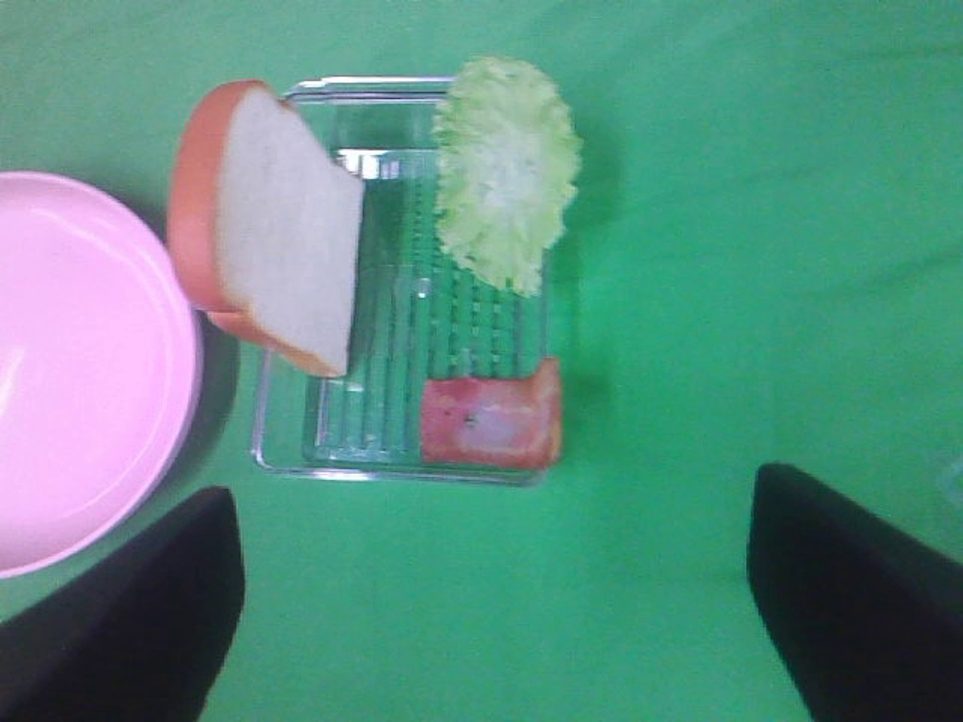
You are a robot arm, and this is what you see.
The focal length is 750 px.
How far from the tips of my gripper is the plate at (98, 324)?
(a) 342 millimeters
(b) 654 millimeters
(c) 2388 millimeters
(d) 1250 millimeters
a

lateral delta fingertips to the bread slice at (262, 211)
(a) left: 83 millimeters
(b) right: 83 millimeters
a

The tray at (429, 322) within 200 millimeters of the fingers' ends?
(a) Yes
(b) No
b

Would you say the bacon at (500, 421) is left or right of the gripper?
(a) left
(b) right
b

